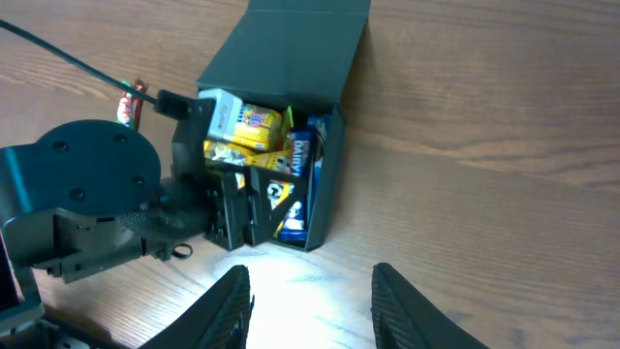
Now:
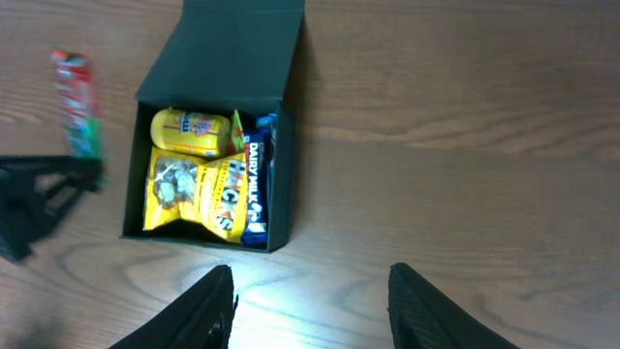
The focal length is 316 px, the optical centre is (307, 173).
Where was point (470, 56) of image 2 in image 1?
[539, 77]
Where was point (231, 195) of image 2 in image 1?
[275, 189]
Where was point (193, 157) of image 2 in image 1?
[242, 148]
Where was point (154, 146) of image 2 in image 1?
[208, 133]
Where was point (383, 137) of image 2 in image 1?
[434, 151]
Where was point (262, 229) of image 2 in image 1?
[299, 226]
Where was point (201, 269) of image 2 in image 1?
[235, 258]
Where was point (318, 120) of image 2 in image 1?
[368, 126]
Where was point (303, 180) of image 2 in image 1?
[346, 184]
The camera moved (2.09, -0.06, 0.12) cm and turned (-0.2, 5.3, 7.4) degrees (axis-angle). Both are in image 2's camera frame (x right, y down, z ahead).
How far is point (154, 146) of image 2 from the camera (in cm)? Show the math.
In image 1: (208, 133)
Lens distortion: small
Without the rotation = (208, 133) rotated by (0.2, -5.3, -7.4) degrees = (170, 146)
Shift in x = 170 - 154 = 16 px
Pixels from centre = 170 - 307 = -137 px
Depth = (focal length · move right - pixels from centre · move ahead) / shift = (316 · 2.09 - (-137) · 0.12) / 16 = (660.44 - (-16.44)) / 16 = 676.88 / 16 = 42.3 cm
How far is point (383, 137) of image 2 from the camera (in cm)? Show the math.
In image 1: (434, 151)
Lens distortion: small
Without the rotation = (434, 151) rotated by (0.2, -5.3, -7.4) degrees = (398, 137)
Shift in x = 398 - 383 = 15 px
Pixels from centre = 398 - 307 = 91 px
Depth = (focal length · move right - pixels from centre · move ahead) / shift = (316 · 2.09 - 91 · 0.12) / 15 = (660.44 - 10.92) / 15 = 649.52 / 15 = 43.3 cm
